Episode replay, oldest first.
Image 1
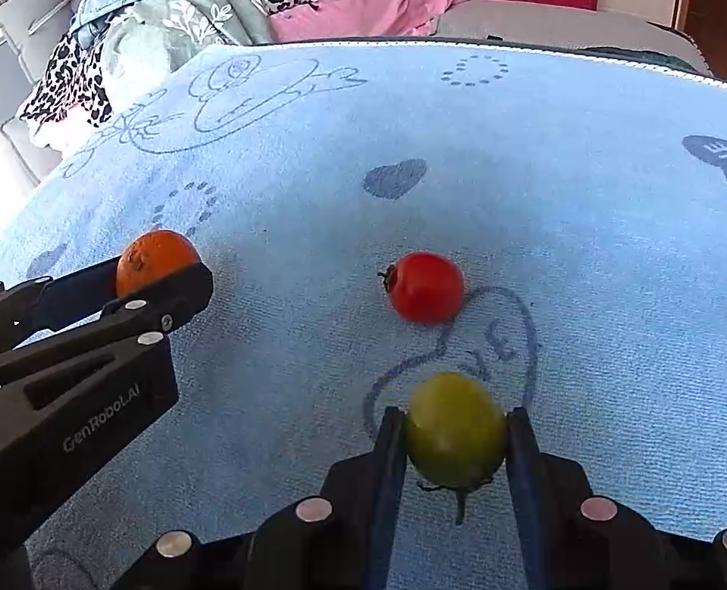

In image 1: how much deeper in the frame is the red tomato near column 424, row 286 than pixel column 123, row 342 0.066 meters
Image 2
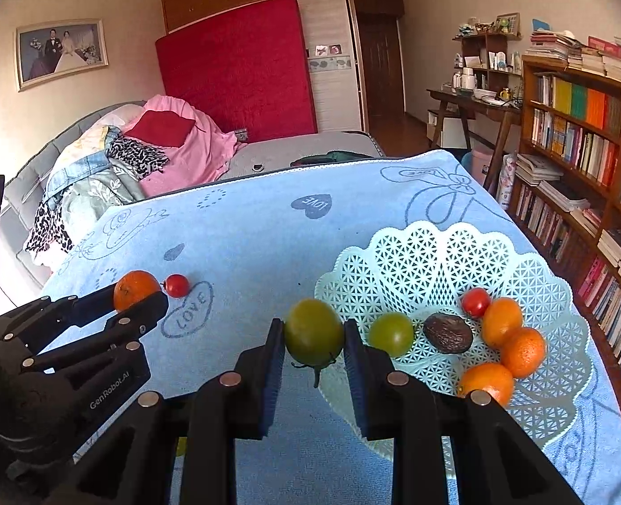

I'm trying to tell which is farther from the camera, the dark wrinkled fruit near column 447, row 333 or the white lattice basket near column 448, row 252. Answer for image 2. the white lattice basket
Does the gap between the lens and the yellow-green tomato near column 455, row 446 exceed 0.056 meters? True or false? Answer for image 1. true
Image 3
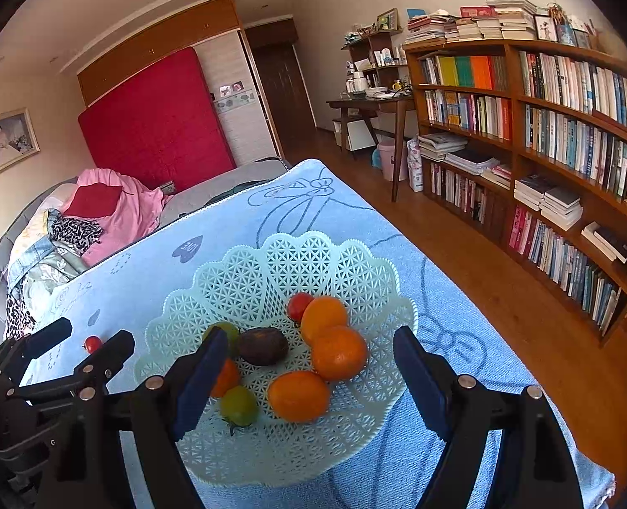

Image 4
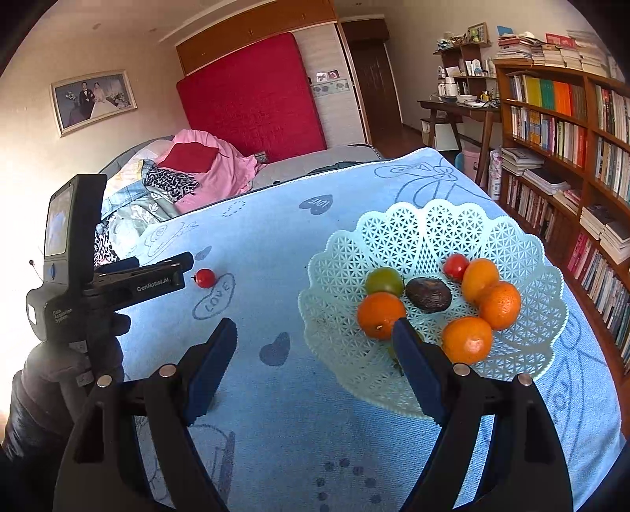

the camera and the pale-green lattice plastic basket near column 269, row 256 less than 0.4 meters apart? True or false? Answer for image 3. true
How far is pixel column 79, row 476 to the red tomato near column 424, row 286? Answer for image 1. 0.132 meters
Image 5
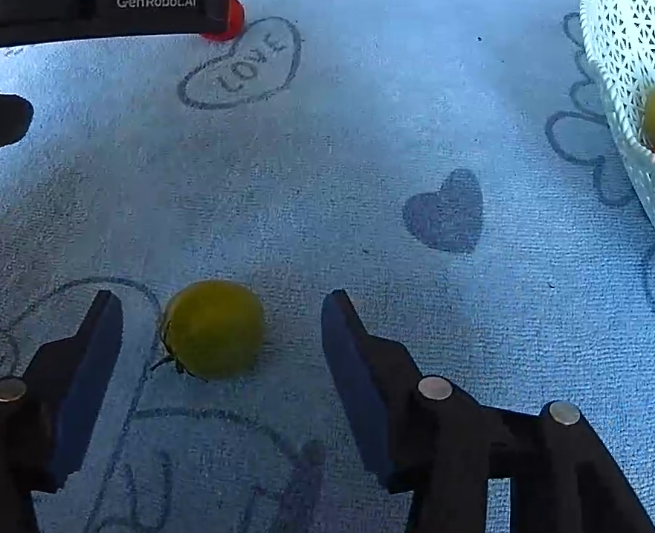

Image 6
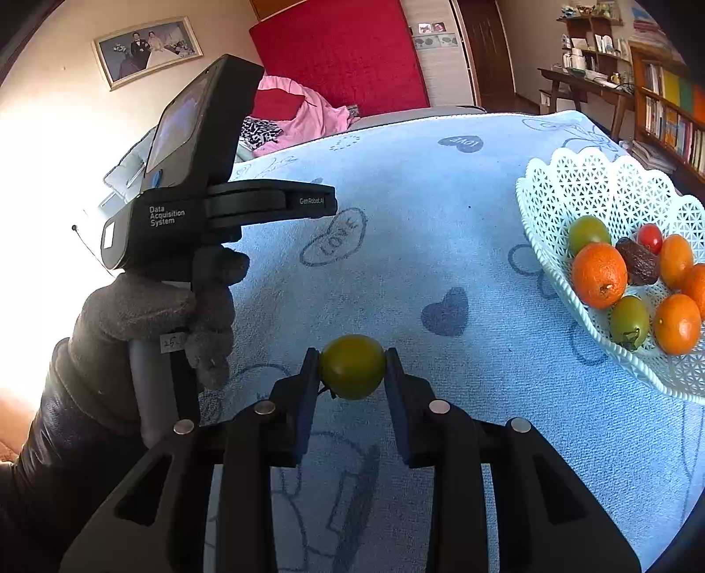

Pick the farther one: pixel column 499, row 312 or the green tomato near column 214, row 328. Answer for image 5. pixel column 499, row 312
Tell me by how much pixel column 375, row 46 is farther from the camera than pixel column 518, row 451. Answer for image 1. 0.310 meters
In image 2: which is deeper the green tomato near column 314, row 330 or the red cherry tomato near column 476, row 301 the red cherry tomato
